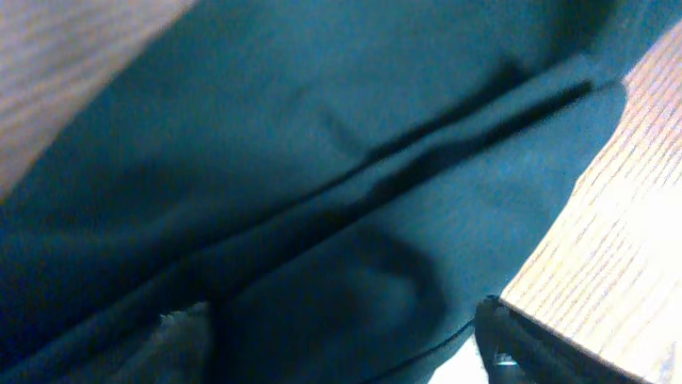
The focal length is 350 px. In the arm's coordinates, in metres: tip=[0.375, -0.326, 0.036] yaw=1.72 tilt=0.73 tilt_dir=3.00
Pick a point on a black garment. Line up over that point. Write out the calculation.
Black garment: at (311, 175)
Going straight down, the gripper lands at: (315, 303)
Offset right in the picture: about -0.003 m
Offset up in the picture: about 0.051 m
Picture right, in the arm's axes = (cos(yaw), sin(yaw)) = (cos(1.72), sin(1.72)) = (-0.149, 0.989)
Picture up, in the arm's axes = (-sin(yaw), cos(yaw)) = (-0.989, -0.149)
Move = offset right * picture right + offset up * picture up = -0.003 * (-0.149, 0.989) + 0.051 * (-0.989, -0.149) = (-0.050, -0.011) m
New position = tip + move = (0.375, -0.326) + (-0.050, -0.011) = (0.325, -0.337) m
Distance to move = sqrt((-0.050)^2 + (-0.011)^2) = 0.051 m
Lined up already (within 0.02 m)? 0.051 >= 0.02, so no
